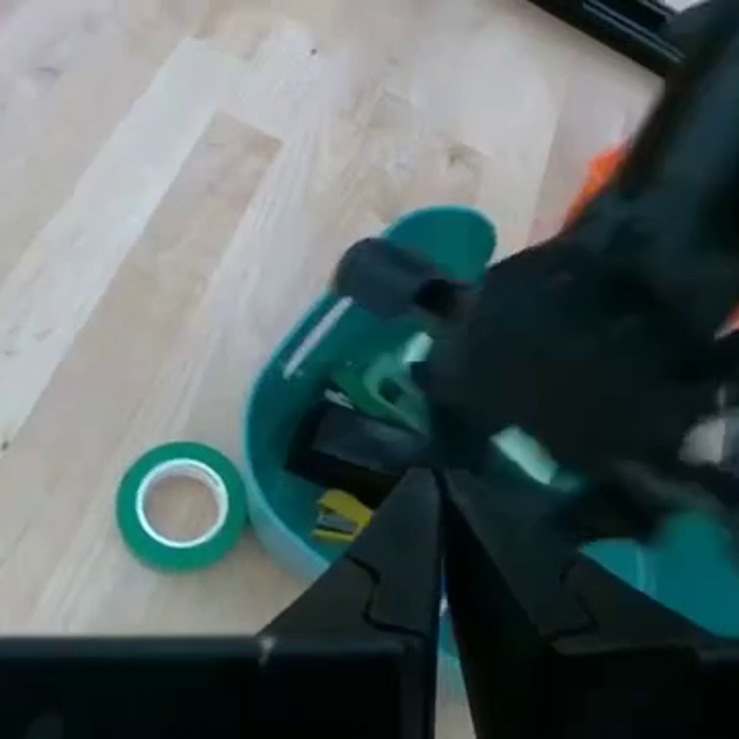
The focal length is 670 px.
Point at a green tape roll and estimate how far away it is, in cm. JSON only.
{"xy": [185, 458], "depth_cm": 32.9}
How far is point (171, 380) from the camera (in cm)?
36.5
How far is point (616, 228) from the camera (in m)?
0.187
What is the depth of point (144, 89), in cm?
43.3
